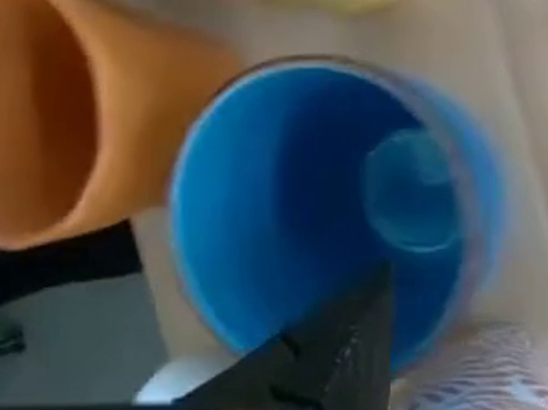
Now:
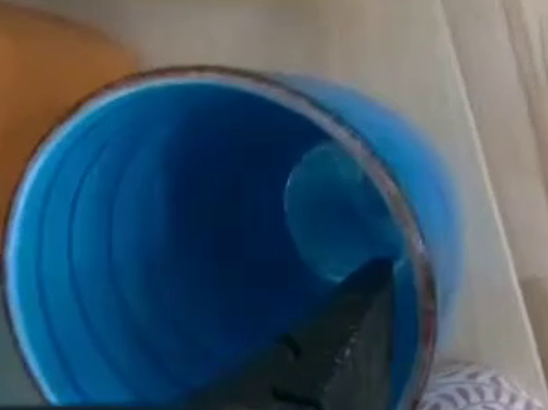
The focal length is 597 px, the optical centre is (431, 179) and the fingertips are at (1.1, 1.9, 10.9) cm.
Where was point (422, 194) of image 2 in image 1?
[481, 177]
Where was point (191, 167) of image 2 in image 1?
[296, 142]
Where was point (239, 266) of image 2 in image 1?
[326, 228]
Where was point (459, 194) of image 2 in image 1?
[507, 177]
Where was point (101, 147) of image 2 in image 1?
[238, 121]
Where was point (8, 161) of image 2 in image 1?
[166, 135]
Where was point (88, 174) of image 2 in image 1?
[227, 143]
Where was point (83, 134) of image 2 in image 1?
[230, 109]
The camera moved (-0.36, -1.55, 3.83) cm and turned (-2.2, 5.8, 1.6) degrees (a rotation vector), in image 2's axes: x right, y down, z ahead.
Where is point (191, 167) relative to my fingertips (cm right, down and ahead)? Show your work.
Match in image 1: (296, 142)
Lens distortion: small
With the camera's turn undone = (296, 142) rotated by (2.2, -5.8, -1.6) degrees = (229, 122)
Parallax in y = 122 - 167 = -45 px
Pixels from centre = 122 - 179 = -57 px
Depth = (focal length * move down - pixels from centre * move ahead) / parallax = (597 * (-1.55) - (-57) * 3.83) / (-45) = (-925.35 - (-218.31)) / (-45) = -707.04 / (-45) = 15.7 cm
Right of the camera = (x - centre x) * depth / focal length = (191 - 431) * 15.7 / 597 = -6.3 cm
Down from the camera = (y - centre y) * depth / focal length = (167 - 179) * 15.7 / 597 = -0.3 cm
Offset = (right, down, depth) - fingertips = (-6.3, -0.3, 15.7) - (1.1, 1.9, 10.9) = (-7.4, -2.2, 4.8) cm
Is that point where the fingertips would close? no
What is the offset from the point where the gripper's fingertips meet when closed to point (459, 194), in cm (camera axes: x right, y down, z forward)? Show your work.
Match in image 1: (507, 177)
Lens distortion: small
With the camera's turn undone = (507, 177) rotated by (2.2, -5.8, -1.6) degrees = (446, 153)
Parallax in y = 153 - 194 = -41 px
Pixels from centre = 153 - 179 = -26 px
Depth = (focal length * move down - pixels from centre * move ahead) / parallax = (597 * (-1.55) - (-26) * 3.83) / (-41) = (-925.35 - (-99.58)) / (-41) = -825.77 / (-41) = 20.1 cm
Right of the camera = (x - centre x) * depth / focal length = (459 - 431) * 20.1 / 597 = 0.9 cm
Down from the camera = (y - centre y) * depth / focal length = (194 - 179) * 20.1 / 597 = 0.5 cm
Offset = (right, down, depth) - fingertips = (0.9, 0.5, 20.1) - (1.1, 1.9, 10.9) = (-0.2, -1.4, 9.2) cm
Is that point where the fingertips would close? no
